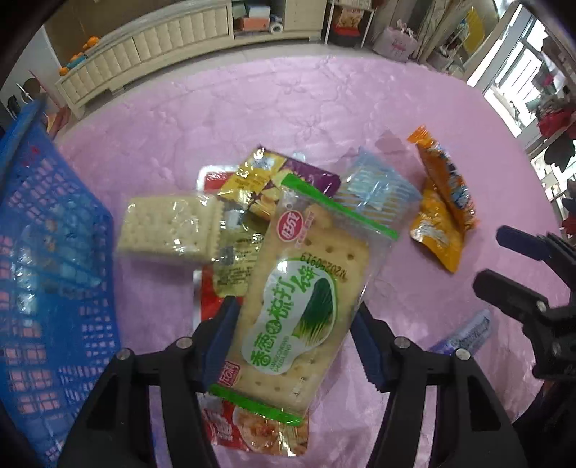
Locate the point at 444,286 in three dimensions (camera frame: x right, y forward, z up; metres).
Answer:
(0.128, 0.150, -0.037)

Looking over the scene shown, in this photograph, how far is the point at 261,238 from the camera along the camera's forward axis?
13.6cm

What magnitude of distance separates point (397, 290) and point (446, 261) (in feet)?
0.18

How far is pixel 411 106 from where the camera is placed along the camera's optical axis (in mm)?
218

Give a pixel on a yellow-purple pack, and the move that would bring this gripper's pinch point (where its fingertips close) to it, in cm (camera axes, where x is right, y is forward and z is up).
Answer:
(266, 180), offset (-1.6, 0.9, 7.5)

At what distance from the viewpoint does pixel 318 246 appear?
104 mm

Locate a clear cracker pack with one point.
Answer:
(169, 227)

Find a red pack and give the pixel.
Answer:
(252, 432)

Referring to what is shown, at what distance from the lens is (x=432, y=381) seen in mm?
57

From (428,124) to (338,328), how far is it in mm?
268

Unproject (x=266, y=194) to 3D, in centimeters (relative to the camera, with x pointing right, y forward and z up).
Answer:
(-1.6, 13.6, 3.0)

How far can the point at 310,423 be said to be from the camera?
0.11m

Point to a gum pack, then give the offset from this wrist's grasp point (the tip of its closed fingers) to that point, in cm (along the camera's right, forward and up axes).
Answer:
(464, 333), offset (13.5, -0.9, -3.7)

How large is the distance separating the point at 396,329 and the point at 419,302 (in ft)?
0.10

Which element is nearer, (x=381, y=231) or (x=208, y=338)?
(x=208, y=338)

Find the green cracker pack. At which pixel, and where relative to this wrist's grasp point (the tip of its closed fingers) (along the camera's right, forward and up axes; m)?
[306, 306], offset (0.007, -0.031, 0.005)

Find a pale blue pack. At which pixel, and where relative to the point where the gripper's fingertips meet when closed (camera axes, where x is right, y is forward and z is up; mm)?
[378,191], offset (62, 16, 71)

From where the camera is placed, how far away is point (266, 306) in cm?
10.0

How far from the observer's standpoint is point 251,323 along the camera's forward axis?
10.0cm

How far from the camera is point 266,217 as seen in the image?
13.3 centimetres

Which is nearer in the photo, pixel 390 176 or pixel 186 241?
pixel 186 241

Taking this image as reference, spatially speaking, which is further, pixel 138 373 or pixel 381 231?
pixel 381 231

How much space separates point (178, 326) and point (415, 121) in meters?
0.32
